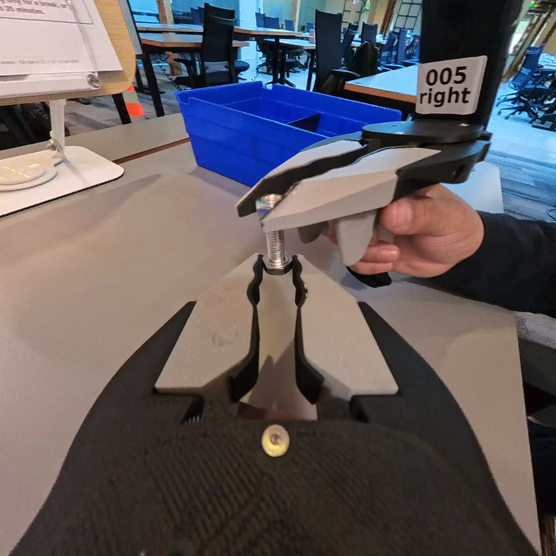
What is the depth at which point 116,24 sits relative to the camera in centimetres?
28.1

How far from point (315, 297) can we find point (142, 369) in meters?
0.07

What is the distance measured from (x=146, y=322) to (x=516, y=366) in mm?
317

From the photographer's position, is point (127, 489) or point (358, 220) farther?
point (358, 220)

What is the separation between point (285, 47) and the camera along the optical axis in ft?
11.37

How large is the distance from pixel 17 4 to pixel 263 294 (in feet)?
1.17

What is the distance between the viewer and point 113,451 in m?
0.05

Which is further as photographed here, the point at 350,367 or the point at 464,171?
the point at 464,171

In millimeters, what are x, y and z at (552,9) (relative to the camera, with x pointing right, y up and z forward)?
(5649, 5518, 4793)

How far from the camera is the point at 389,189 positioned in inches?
4.26

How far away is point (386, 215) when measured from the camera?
0.441 ft

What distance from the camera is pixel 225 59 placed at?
250.6 centimetres

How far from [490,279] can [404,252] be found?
0.11m

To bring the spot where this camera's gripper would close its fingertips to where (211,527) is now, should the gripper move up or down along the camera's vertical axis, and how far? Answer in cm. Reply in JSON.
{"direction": "down", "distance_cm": 5.6}

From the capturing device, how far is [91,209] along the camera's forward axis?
0.30 meters

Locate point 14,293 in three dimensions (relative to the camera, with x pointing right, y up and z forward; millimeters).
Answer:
(-237, -14, 209)

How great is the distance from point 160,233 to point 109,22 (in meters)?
0.25

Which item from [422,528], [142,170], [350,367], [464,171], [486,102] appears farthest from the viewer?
[142,170]

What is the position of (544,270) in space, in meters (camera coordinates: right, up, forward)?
(0.246, 0.007, 0.215)

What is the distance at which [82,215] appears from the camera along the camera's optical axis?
0.959 feet

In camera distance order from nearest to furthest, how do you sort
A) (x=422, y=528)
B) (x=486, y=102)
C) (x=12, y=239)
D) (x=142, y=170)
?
(x=422, y=528)
(x=486, y=102)
(x=12, y=239)
(x=142, y=170)

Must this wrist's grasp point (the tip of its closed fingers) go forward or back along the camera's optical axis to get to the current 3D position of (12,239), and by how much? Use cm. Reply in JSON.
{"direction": "forward", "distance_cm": 10.2}

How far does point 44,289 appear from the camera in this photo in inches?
8.45

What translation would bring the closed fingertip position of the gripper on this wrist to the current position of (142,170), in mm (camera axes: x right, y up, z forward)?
(-224, 164, 234)

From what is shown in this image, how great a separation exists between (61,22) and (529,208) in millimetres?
3121

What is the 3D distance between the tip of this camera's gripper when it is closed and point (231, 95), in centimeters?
41.7

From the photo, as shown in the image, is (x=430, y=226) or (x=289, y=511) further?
(x=430, y=226)
